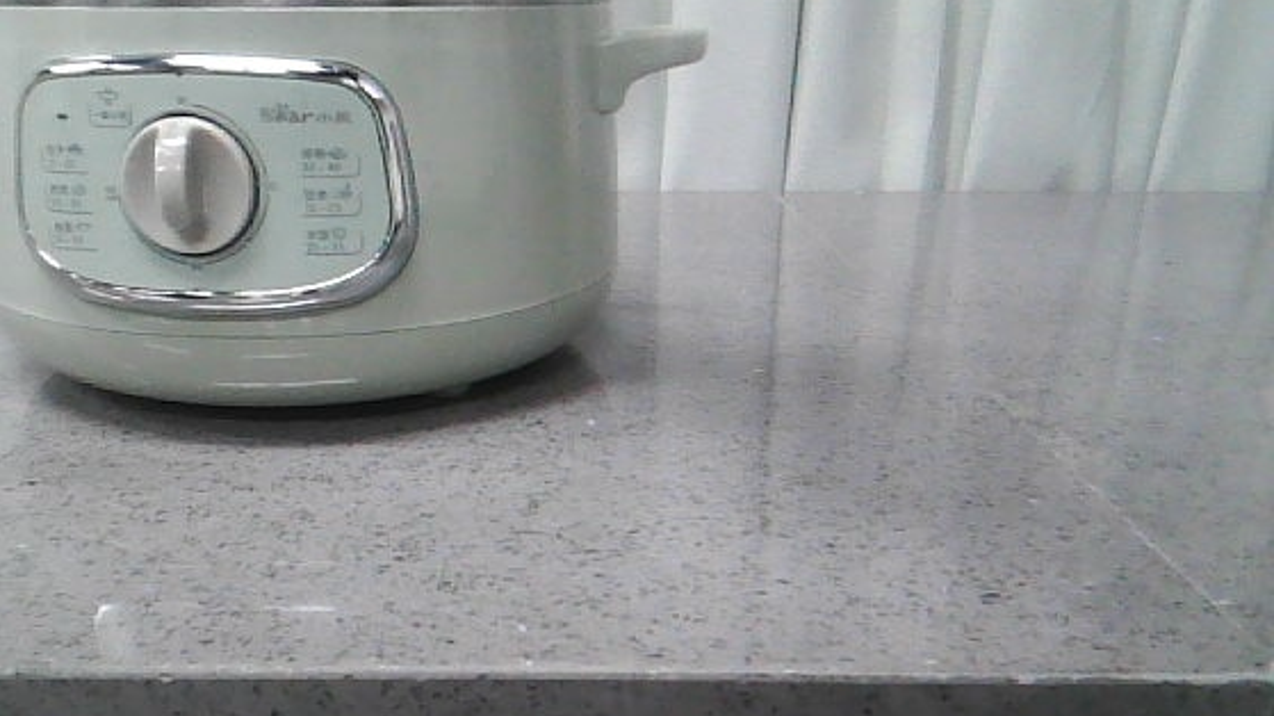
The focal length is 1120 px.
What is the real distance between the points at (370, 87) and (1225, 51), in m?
0.729
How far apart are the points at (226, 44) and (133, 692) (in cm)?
18.8
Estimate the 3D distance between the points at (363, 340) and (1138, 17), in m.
0.745
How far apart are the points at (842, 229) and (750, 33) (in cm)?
15.9
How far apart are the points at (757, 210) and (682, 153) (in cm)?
7.0
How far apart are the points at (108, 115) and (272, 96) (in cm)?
4.9
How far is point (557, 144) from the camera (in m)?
0.379
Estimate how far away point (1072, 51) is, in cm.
79.7
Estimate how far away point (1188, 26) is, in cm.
78.5
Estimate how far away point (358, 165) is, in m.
0.331
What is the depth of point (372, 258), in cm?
33.7
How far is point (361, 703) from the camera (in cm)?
25.3
